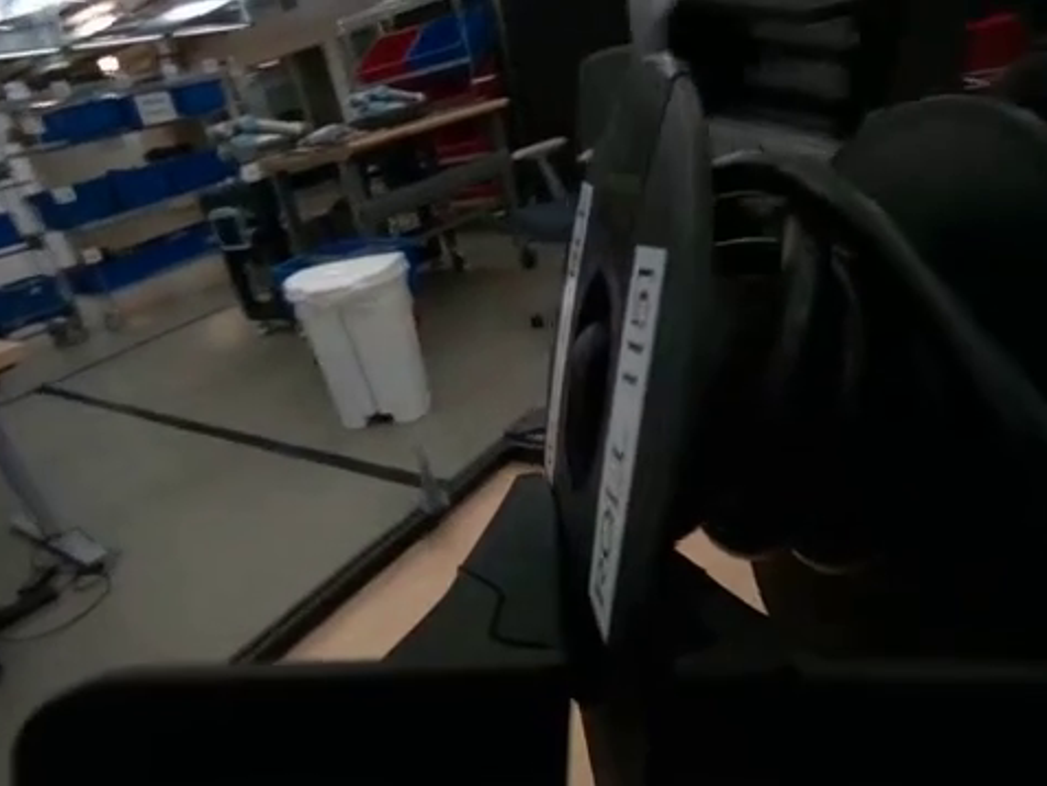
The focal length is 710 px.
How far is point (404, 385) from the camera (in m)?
2.73
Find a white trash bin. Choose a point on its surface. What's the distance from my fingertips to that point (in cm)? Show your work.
Where the fingertips would meet: at (568, 520), depth ~ 11.0 cm
White trash bin: at (361, 334), depth ~ 259.9 cm
Forward = object depth - fingertip depth = 259.9 - 11.0 = 248.9 cm
Right of the fingertips ~ -52.7 cm
Down from the fingertips ~ -24.5 cm
Straight-line distance = sqrt(forward**2 + right**2 + down**2) = sqrt(248.9**2 + (-52.7)**2 + (-24.5)**2) = 255.6 cm
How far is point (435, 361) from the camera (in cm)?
328.0
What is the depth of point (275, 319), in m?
4.08
